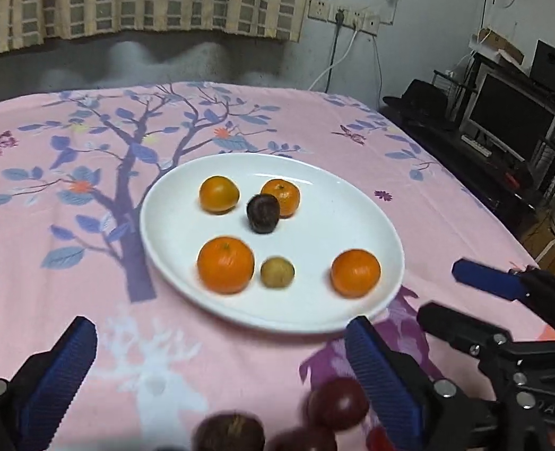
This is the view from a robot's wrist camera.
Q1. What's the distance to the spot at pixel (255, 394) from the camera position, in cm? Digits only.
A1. 20.4

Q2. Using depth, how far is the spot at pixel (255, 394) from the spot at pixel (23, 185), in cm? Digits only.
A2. 34.0

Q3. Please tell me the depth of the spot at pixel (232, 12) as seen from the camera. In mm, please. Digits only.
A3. 781

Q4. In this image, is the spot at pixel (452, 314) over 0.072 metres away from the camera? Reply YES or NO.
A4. YES

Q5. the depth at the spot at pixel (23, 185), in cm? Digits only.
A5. 29.5

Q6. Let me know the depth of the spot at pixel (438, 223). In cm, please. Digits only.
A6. 42.5

